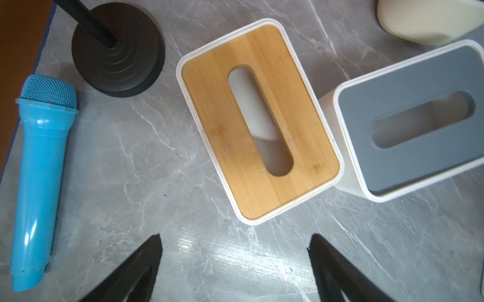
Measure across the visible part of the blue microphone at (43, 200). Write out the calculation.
Physical size ~ 23.1 cm
Edges: (41, 281), (48, 76)
Apparent size = sqrt((48 - 41)**2 + (281 - 76)**2) = 205 px
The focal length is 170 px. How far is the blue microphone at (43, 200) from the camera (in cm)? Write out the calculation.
Distance from the camera = focal length * physical size / apparent size = 170 * 23.1 / 205 = 19.2 cm
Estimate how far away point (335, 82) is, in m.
0.24
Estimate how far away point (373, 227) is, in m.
0.24
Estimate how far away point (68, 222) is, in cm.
22.2
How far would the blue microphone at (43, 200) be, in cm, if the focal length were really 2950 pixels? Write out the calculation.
Distance from the camera = focal length * physical size / apparent size = 2950 * 23.1 / 205 = 332.4 cm
